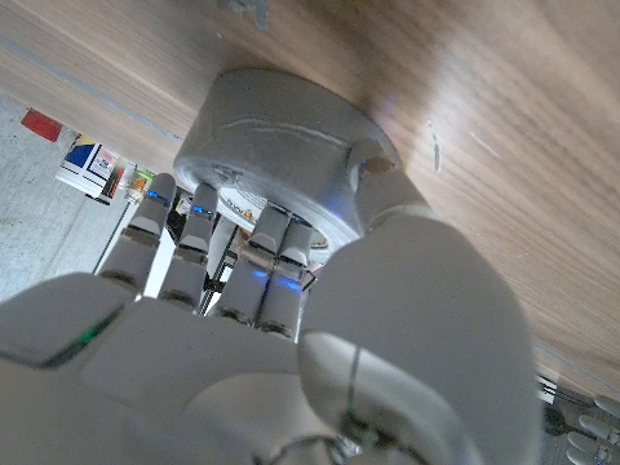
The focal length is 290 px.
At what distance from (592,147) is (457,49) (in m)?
0.060

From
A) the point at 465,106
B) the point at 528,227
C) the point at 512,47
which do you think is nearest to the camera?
the point at 512,47

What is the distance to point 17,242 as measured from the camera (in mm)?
892

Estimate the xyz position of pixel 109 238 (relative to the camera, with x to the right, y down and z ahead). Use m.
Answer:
(-1.461, 0.039, 1.929)

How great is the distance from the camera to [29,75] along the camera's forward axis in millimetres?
286

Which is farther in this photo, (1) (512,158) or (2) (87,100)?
(2) (87,100)

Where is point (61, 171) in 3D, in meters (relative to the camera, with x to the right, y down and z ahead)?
(-0.632, -0.144, 0.665)

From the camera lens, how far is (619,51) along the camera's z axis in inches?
3.32

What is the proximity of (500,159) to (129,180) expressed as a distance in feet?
4.249

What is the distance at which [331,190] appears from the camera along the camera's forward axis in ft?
0.395

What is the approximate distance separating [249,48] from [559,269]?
22.7 cm

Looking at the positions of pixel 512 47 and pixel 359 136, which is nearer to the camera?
pixel 512 47

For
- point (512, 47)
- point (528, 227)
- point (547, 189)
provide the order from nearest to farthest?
1. point (512, 47)
2. point (547, 189)
3. point (528, 227)

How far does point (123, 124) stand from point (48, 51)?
0.097 metres

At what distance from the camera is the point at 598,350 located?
0.346 meters

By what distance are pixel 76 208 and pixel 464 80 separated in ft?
5.280

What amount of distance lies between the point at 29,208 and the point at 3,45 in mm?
928

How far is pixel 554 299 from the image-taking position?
0.852 ft

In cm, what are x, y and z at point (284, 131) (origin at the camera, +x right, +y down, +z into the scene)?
(-1.1, -4.0, 12.1)

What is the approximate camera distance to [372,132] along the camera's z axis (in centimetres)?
13.4

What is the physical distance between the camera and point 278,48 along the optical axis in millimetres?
125

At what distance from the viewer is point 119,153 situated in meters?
0.457

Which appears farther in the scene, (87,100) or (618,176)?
(87,100)
